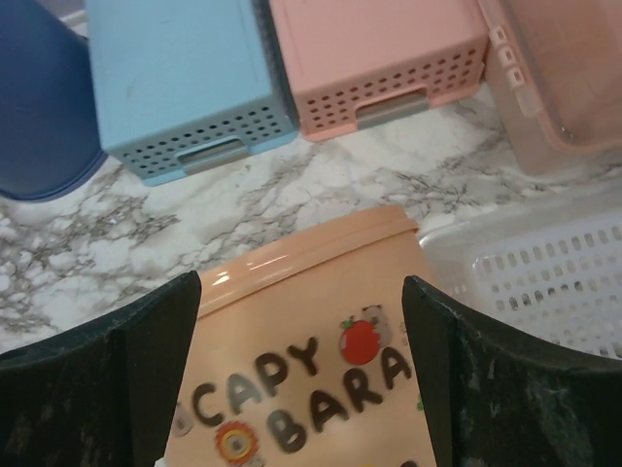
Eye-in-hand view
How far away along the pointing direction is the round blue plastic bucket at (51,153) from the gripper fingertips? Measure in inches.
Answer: 11 in
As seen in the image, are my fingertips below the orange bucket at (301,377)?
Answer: no
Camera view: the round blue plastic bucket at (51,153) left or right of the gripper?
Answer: left
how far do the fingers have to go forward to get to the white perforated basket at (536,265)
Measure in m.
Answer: 0.09 m
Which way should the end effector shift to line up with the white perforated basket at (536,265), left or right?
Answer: right
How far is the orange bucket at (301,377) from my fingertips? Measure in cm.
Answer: 6 cm
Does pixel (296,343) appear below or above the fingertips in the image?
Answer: below
